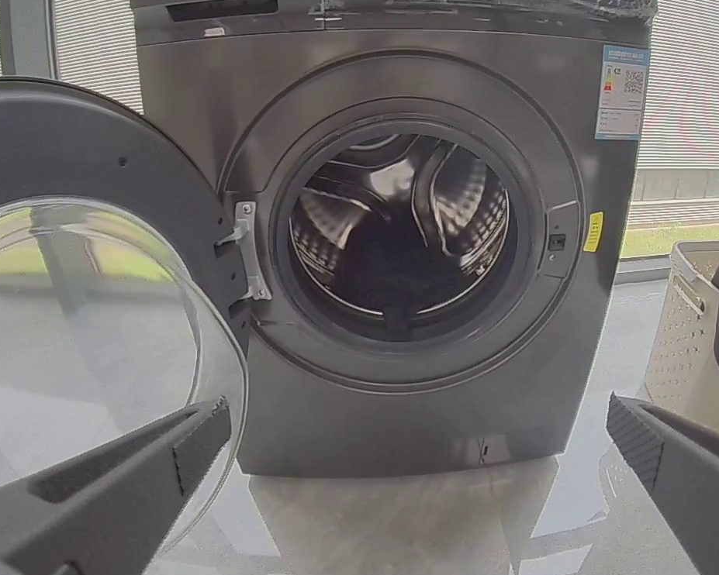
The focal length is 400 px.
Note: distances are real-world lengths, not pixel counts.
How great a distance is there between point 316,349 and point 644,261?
122.9 cm

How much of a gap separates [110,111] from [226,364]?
22.9 cm

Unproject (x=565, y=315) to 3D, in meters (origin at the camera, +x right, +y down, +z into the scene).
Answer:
(0.284, 0.048, 0.524)

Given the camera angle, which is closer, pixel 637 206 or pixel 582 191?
pixel 582 191

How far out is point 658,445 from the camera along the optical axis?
7.8cm

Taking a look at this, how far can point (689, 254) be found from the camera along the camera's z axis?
0.684 metres

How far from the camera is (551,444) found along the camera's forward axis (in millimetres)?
678

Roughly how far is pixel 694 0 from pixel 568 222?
3.476 feet

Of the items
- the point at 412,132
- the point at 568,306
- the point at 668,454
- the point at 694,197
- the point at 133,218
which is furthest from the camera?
the point at 694,197

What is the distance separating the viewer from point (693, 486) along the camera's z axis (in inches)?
2.53

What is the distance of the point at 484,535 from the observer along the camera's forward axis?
1.997 feet

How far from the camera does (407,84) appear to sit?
1.244 ft

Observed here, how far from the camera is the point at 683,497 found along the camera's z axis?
67 mm

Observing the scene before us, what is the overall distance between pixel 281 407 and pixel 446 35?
549 millimetres

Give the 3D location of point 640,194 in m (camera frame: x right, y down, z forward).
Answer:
(0.903, -0.268, 1.089)

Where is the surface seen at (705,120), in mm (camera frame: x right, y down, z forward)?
(1103, -487, 927)

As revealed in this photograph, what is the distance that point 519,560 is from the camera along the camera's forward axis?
56.2 cm

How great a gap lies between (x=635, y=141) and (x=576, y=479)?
1.971 feet

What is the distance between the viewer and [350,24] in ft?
1.121

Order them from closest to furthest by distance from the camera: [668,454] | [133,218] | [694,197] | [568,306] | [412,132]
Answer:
[668,454]
[133,218]
[412,132]
[568,306]
[694,197]

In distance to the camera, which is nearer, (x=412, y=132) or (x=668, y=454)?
(x=668, y=454)

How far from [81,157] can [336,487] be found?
66.0cm

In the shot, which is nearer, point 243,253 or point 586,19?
point 586,19
